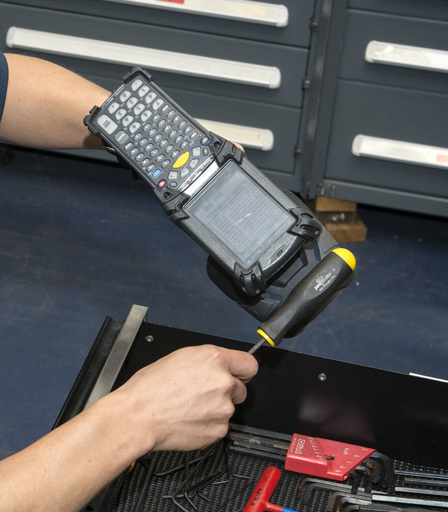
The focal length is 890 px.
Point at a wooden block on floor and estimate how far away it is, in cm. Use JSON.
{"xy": [343, 226], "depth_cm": 138.5}
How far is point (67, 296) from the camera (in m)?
1.290
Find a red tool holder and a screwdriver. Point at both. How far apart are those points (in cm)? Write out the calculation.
Red tool holder: pixel (324, 457), depth ≈ 76.2 cm
Screwdriver: pixel (308, 296), depth ≈ 76.6 cm
Difference across the image ≈ 13.9 cm
Depth difference = 76.6 − 76.2 = 0.4 cm
Distance = √(difference across the image² + depth difference²) = √(13.9² + 0.4²) = 13.9 cm
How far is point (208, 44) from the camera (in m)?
1.251
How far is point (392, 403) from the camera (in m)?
0.762
